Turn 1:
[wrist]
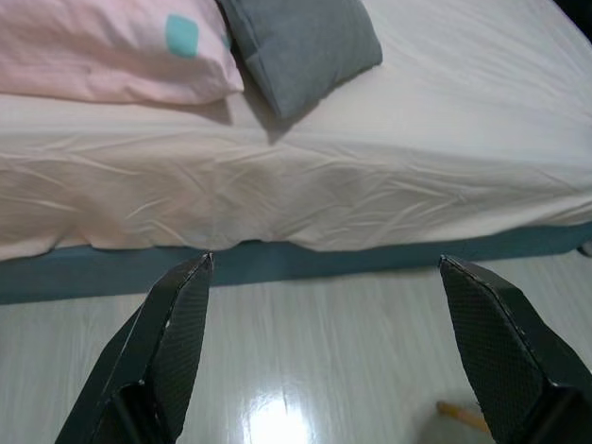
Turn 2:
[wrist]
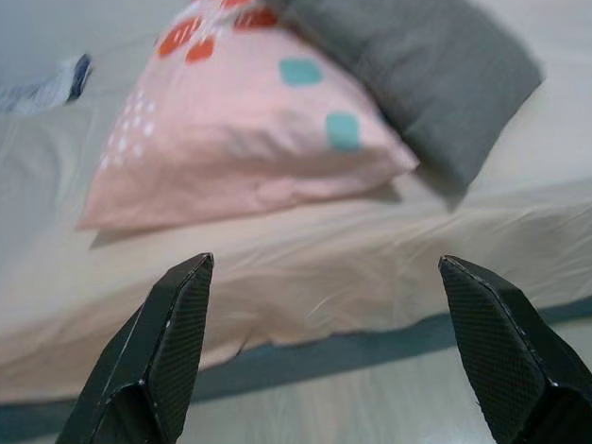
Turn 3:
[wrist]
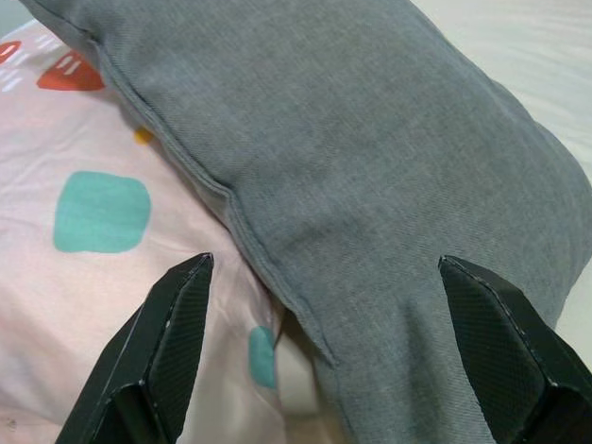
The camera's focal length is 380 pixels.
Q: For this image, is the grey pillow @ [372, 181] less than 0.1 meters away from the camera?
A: no
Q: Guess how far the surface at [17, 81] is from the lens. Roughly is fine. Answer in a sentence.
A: The surface at [17, 81] lies at roughly 0.28 meters from the camera.
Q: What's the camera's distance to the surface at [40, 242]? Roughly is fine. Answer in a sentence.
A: Along the camera's viewing axis, the surface at [40, 242] is 0.19 meters out.
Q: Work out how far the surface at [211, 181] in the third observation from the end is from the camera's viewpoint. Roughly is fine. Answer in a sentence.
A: Along the camera's viewing axis, the surface at [211, 181] in the third observation from the end is 0.53 meters out.
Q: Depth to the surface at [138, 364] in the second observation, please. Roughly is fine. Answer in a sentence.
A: Along the camera's viewing axis, the surface at [138, 364] in the second observation is 0.07 meters out.
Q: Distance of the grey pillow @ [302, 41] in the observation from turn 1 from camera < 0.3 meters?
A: no
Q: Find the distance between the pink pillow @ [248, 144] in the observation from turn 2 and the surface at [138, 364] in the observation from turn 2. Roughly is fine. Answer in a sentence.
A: The distance from the pink pillow @ [248, 144] in the observation from turn 2 to the surface at [138, 364] in the observation from turn 2 is 0.39 meters.
